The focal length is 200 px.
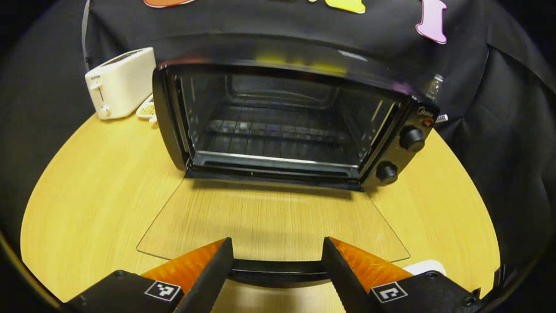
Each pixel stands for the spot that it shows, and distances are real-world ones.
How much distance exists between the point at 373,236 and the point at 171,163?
326 millimetres

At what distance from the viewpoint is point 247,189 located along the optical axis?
10.58 inches

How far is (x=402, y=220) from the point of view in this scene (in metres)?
0.24

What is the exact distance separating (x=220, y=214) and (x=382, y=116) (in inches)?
9.47

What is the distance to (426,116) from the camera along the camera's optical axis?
170 mm

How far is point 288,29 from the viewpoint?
1.542ft

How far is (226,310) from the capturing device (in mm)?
140

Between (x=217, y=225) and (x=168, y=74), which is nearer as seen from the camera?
(x=168, y=74)

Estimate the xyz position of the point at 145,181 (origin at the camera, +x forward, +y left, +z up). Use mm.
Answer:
(253, 203, -41)

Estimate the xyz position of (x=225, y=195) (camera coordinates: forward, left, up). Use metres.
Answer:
(0.257, 0.072, -0.060)

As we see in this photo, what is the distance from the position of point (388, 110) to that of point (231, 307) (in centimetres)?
29.8

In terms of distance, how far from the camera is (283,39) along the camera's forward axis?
1.614ft

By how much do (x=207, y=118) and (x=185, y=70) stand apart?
0.14 meters

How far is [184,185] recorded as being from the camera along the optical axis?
0.850 feet

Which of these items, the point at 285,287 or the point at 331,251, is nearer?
the point at 331,251

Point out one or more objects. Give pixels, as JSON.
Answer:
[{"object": "wire rack", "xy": [272, 137]}, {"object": "white toaster", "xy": [121, 82]}, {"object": "bench", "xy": [86, 196]}]

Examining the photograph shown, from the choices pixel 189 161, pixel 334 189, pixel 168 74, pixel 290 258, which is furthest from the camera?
pixel 334 189

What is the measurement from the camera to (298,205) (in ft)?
0.84
